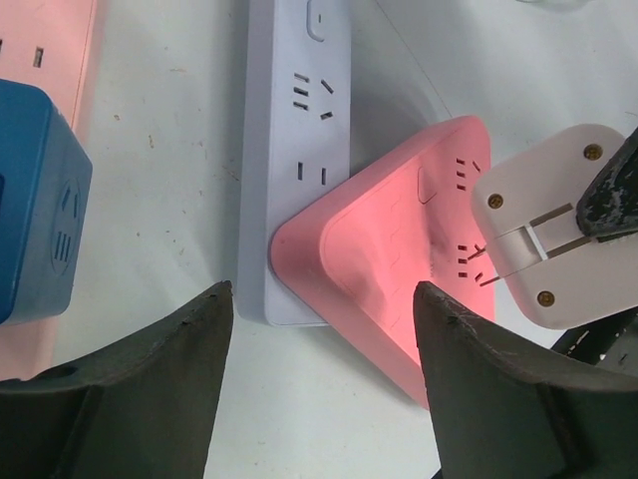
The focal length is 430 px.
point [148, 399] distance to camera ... 8.0 cm.
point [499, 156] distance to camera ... 26.3 cm.
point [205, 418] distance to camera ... 11.7 cm.
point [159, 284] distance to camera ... 19.1 cm.
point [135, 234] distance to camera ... 19.0 cm.
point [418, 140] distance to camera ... 21.3 cm.
